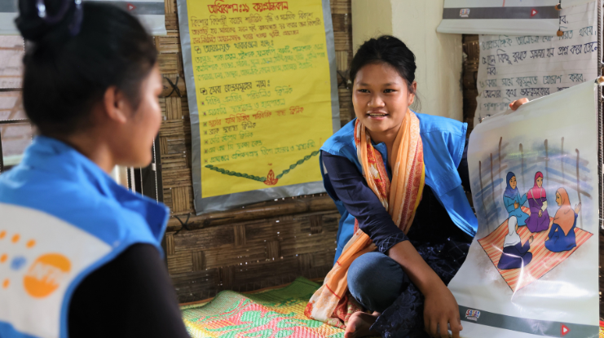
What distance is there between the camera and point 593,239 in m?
1.67

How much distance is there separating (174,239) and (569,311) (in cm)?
188

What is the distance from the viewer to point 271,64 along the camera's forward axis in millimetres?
3069

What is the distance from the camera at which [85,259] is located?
0.73 meters

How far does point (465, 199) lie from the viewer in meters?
2.30

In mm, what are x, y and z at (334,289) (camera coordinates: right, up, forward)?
(130, -478, 2421)

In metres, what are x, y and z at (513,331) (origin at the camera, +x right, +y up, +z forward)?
(0.65, -0.50, 1.85)

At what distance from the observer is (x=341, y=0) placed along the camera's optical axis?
10.6 ft

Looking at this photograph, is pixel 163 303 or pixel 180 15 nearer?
pixel 163 303

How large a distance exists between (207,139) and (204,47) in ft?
1.44

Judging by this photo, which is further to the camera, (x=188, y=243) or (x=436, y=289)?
(x=188, y=243)

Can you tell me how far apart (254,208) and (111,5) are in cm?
229

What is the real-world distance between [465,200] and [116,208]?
5.73 feet

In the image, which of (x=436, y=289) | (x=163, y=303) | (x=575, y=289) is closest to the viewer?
(x=163, y=303)

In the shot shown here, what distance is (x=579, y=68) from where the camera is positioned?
2.45 metres

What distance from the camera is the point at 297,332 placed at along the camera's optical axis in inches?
90.3

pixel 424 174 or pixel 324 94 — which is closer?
pixel 424 174

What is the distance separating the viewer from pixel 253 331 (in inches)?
93.0

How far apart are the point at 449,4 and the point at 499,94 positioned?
0.52 meters

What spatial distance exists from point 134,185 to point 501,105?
5.95 feet

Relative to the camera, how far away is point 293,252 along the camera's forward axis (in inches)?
126

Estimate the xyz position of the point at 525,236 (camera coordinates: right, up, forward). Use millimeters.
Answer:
(707, -214, 1911)

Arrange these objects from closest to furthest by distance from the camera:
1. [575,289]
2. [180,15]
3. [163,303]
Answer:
[163,303] → [575,289] → [180,15]
